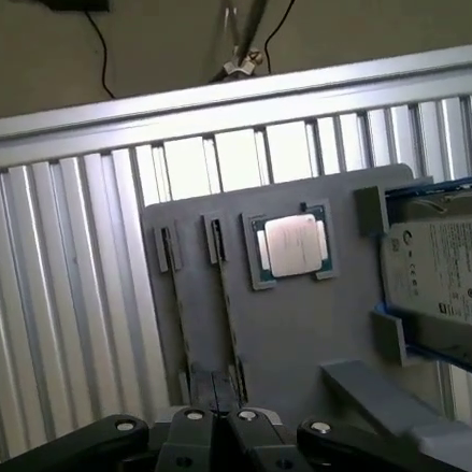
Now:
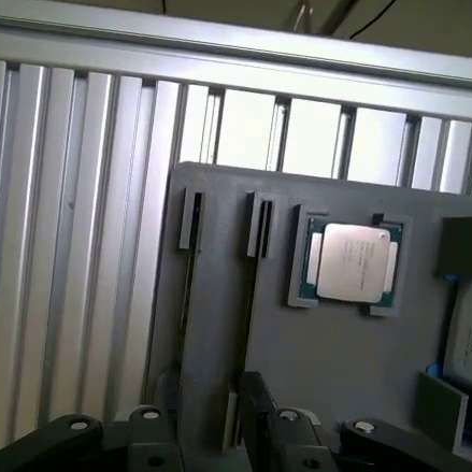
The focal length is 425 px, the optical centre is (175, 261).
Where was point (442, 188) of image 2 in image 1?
[348, 168]
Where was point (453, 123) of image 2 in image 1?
[341, 116]
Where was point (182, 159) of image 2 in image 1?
[146, 203]
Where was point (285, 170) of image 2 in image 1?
[225, 189]
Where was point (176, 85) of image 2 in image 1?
[126, 149]
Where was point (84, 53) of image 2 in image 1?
[50, 146]
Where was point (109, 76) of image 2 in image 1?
[74, 158]
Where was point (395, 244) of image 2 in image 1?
[320, 222]
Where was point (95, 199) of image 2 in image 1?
[90, 251]
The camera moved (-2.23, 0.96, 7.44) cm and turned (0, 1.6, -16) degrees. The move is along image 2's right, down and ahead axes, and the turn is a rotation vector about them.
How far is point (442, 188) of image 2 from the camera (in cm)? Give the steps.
In image 1: (348, 168)
Lens distortion: small
Without the rotation = (348, 168) rotated by (0, -1.6, 16) degrees = (353, 218)
Parallax in x = 353 − 442 = -89 px
Pixels from centre = 353 − 175 = 178 px
Depth = (focal length × move right − pixels from centre × move ahead) ÷ parallax = (425 × (-2.23) − 178 × 7.44) ÷ (-89) = (-947.75 − 1324.32) ÷ (-89) = -2272.07 ÷ (-89) = 25.5 cm
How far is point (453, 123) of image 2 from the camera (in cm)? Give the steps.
In image 1: (341, 116)
Lens distortion: small
Without the rotation = (341, 116) rotated by (0, -1.6, 16) degrees = (361, 167)
Parallax in x = 361 − 453 = -92 px
Pixels from centre = 361 − 175 = 186 px
Depth = (focal length × move right − pixels from centre × move ahead) ÷ parallax = (425 × (-2.23) − 186 × 7.44) ÷ (-92) = (-947.75 − 1383.84) ÷ (-92) = -2331.59 ÷ (-92) = 25.3 cm
